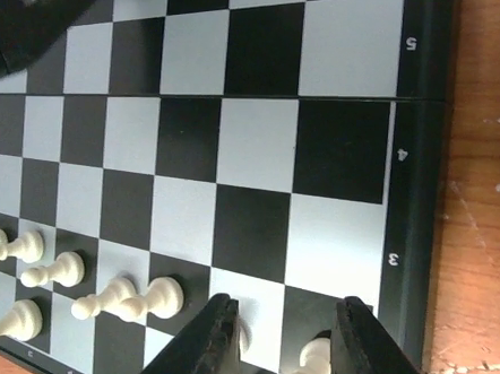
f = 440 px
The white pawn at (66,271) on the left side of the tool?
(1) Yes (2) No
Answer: (1)
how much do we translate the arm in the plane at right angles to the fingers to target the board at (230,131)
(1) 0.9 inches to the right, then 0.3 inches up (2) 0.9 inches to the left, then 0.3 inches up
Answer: (2)
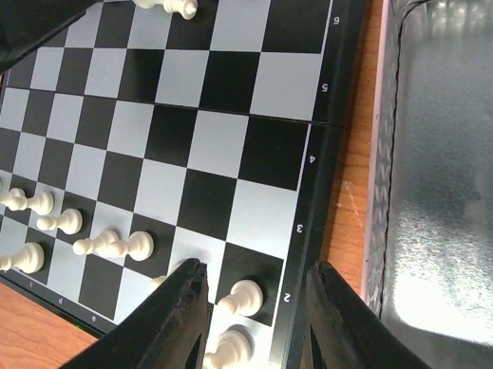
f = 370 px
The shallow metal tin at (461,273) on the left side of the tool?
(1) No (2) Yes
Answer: (1)
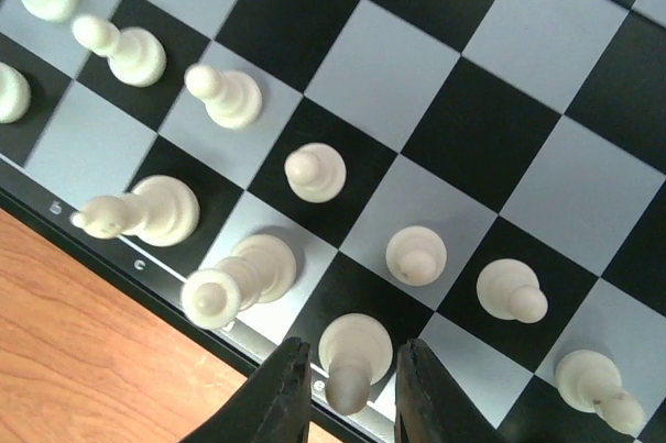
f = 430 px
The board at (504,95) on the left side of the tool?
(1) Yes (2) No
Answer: (2)
